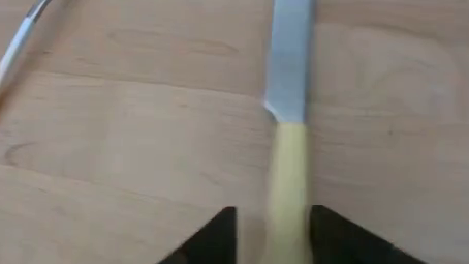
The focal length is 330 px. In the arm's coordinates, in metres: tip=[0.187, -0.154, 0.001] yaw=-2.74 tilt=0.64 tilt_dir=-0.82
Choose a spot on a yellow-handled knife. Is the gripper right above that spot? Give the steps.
Yellow-handled knife: pixel (291, 35)
Going straight down, the gripper lands at: (277, 220)
Gap right in the image ~ 0.008 m
Gap up in the image ~ 0.074 m
Image right, in the arm's axes = (cos(yaw), sin(yaw)) = (cos(-2.74), sin(-2.74)) = (-0.920, -0.391)
Image up, in the arm's axes = (-sin(yaw), cos(yaw)) = (0.391, -0.920)
Move = gap right * image right + gap up * image up = 0.008 * (-0.920, -0.391) + 0.074 * (0.391, -0.920) = (0.022, -0.071) m
Goal = tip + move = (0.187, -0.154) + (0.022, -0.071) = (0.209, -0.225) m
Length of the move = sqrt(0.022**2 + (-0.071)**2) = 0.074 m
Lined up (within 0.02 m)? 0.074 >= 0.02, so no
